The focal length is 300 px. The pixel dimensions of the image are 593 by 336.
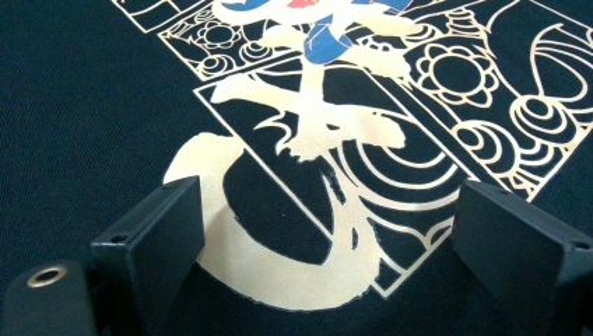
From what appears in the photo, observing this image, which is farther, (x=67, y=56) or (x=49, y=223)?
(x=67, y=56)

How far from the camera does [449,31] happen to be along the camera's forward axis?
149 millimetres

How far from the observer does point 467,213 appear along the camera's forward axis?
80 millimetres

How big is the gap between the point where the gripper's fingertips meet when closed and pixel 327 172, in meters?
0.007

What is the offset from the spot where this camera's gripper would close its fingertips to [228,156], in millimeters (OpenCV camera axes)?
(-35, -12, 1)

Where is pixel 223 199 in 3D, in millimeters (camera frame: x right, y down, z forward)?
(-26, 11, 106)

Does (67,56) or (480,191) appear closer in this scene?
(480,191)

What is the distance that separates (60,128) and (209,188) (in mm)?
69

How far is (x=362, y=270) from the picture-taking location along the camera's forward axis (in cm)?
9.4

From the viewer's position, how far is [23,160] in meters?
0.114

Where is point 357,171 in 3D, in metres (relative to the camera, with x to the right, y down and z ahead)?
(0.022, 0.001, 0.111)

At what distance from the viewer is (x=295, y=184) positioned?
0.109 metres

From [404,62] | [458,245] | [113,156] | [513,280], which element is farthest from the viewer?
[404,62]

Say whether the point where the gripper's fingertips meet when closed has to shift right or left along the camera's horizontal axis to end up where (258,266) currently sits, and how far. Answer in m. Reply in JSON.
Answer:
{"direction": "left", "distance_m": 0.022}

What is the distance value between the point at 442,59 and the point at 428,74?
0.013 metres

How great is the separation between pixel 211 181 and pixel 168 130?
30 millimetres

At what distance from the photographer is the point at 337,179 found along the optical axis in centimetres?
10.9

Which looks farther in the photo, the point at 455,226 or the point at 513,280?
the point at 455,226

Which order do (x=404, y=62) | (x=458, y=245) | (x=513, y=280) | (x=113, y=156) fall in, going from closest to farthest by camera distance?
1. (x=513, y=280)
2. (x=458, y=245)
3. (x=113, y=156)
4. (x=404, y=62)

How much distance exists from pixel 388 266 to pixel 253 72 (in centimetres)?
9.7

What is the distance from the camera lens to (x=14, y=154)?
115 mm

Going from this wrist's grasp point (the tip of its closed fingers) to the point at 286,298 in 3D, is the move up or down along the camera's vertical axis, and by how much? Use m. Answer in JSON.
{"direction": "down", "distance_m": 0.031}

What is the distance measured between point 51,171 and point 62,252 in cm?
3.4

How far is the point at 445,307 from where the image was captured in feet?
0.293

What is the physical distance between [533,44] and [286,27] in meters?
0.120

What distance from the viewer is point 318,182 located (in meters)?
0.109

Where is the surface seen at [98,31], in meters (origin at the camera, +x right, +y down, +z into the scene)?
(-0.099, -0.068, 0.150)
